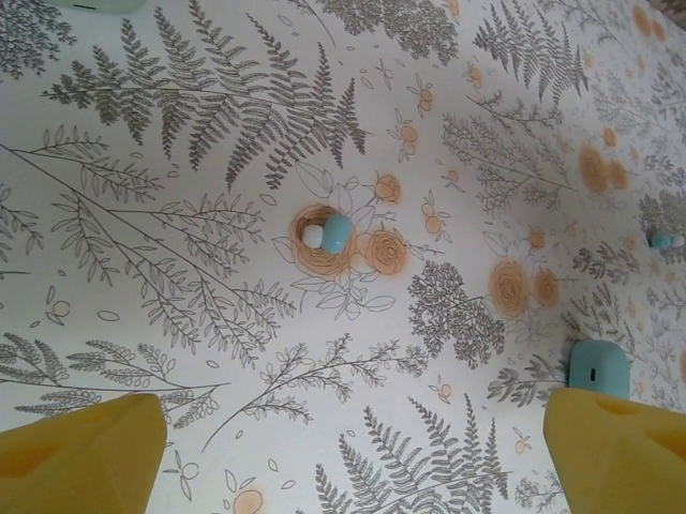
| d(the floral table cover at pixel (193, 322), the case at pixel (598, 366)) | 27.1 cm. |
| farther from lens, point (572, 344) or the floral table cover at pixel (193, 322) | Point (572, 344). |
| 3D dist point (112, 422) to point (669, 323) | 48.1 cm. |
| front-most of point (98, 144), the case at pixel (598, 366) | Point (98, 144). |
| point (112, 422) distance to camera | 7.6 cm. |
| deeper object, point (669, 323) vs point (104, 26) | Point (669, 323). |
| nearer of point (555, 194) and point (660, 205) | Point (555, 194). |
